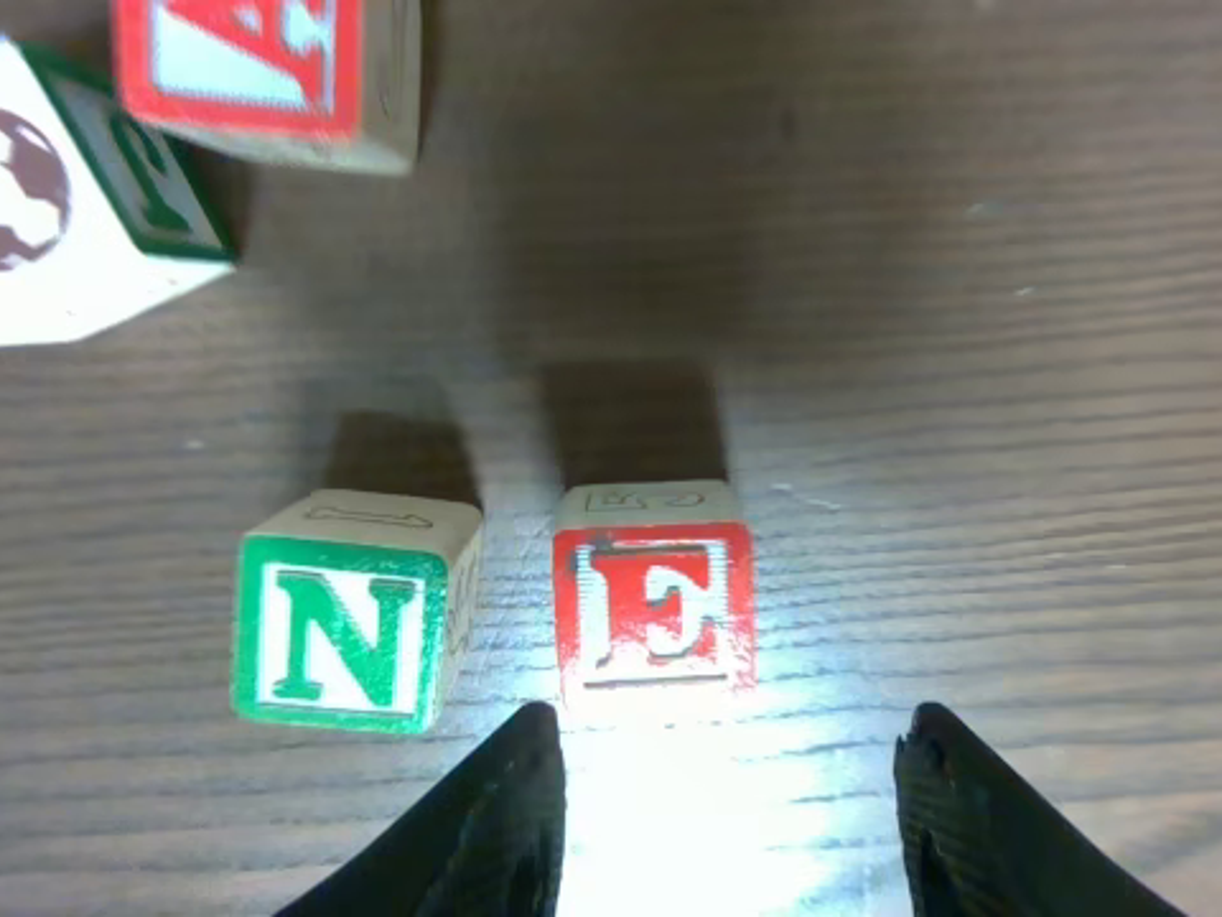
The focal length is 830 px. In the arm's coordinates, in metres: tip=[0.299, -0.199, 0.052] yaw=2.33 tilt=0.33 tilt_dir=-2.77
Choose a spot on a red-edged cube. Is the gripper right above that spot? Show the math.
Red-edged cube: at (653, 538)
Spot straight below the gripper: (690, 645)
Offset right in the image: about -0.005 m
Offset up in the image: about 0.016 m
Image right, in the arm's axes = (cos(yaw), sin(yaw)) = (cos(2.33), sin(2.33)) = (-0.688, 0.725)
Image up, in the arm's axes = (-sin(yaw), cos(yaw)) = (-0.725, -0.688)
Move = offset right * image right + offset up * image up = -0.005 * (-0.688, 0.725) + 0.016 * (-0.725, -0.688) = (-0.008, -0.015) m
Goal = tip + move = (0.299, -0.199) + (-0.008, -0.015) = (0.291, -0.214) m
Length of the move = sqrt((-0.008)^2 + (-0.015)^2) = 0.017 m
Lined up (within 0.02 m)? 0.017 < 0.02, so yes
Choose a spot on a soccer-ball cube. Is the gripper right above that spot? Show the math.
Soccer-ball cube: at (52, 202)
Spot straight below the gripper: (690, 645)
Offset right in the image: about -0.084 m
Offset up in the image: about 0.063 m
Image right, in the arm's axes = (cos(yaw), sin(yaw)) = (cos(2.33), sin(2.33)) = (-0.688, 0.725)
Image up, in the arm's axes = (-sin(yaw), cos(yaw)) = (-0.725, -0.688)
Move = offset right * image right + offset up * image up = -0.084 * (-0.688, 0.725) + 0.063 * (-0.725, -0.688) = (0.012, -0.104) m
Goal = tip + move = (0.299, -0.199) + (0.012, -0.104) = (0.311, -0.303) m
Length of the move = sqrt(0.012^2 + (-0.104)^2) = 0.105 m
Lined up (within 0.02 m)? 0.105 >= 0.02, so no
